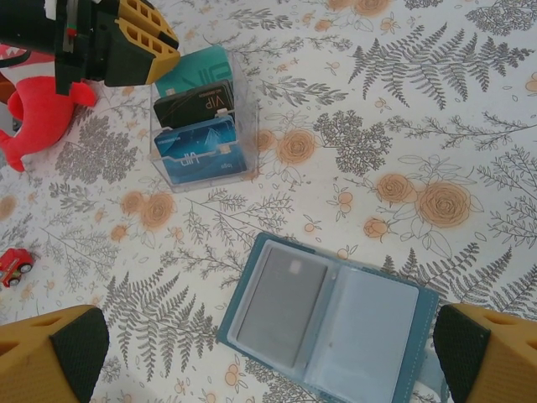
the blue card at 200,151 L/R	left
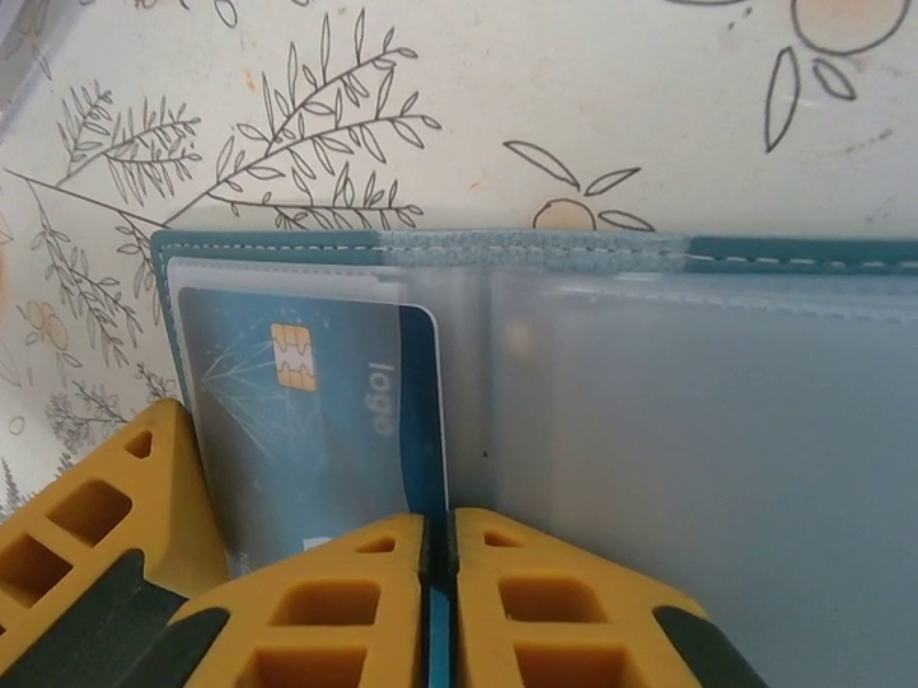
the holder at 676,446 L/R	right
